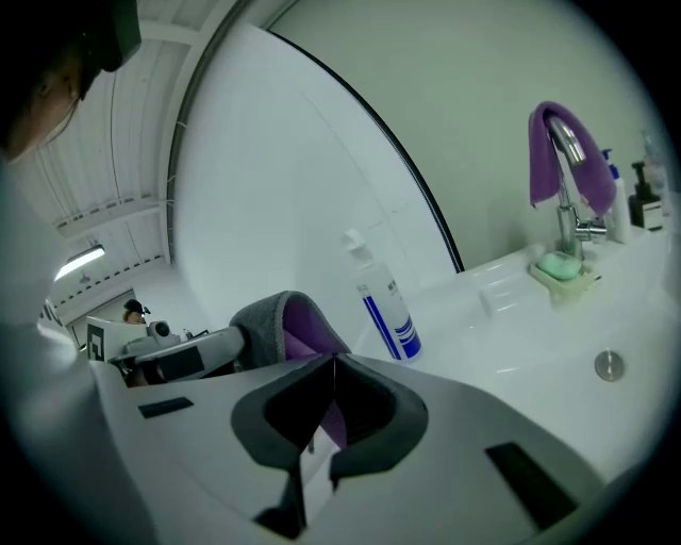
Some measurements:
The camera is separated from the spray bottle located at (384,310) by 22.9 centimetres.
The distance between the lens and the point at (214,362) is 9.8 centimetres.
The point at (466,302) lies at roughly 28.0 centimetres from the camera.
In this image, the depth of the point at (334,304) is roughly 55.5 centimetres.
The distance between the lens and the point at (376,344) is 34.2 centimetres.
From the viewpoint of this photo, the point at (221,252) is 91.5 centimetres away.
